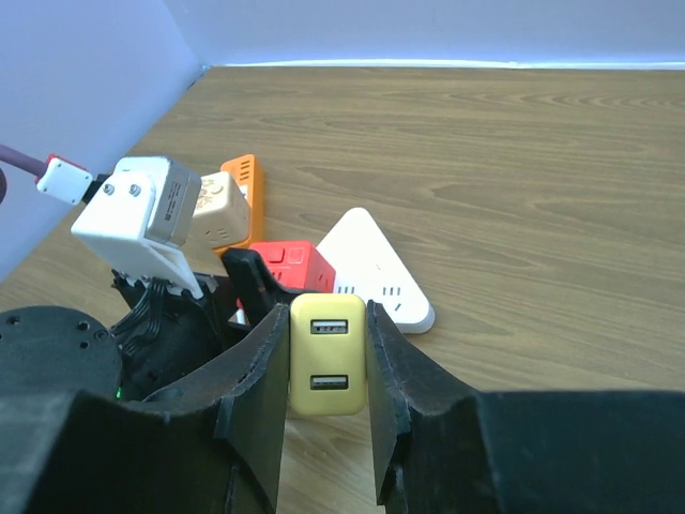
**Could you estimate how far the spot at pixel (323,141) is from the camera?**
about 57.9 cm

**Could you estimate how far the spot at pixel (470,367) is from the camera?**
about 34.4 cm

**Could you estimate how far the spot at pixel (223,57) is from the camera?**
about 82.8 cm

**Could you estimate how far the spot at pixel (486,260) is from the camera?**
about 39.8 cm

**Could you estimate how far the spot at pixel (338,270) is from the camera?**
about 38.7 cm

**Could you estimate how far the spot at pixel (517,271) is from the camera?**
about 38.3 cm

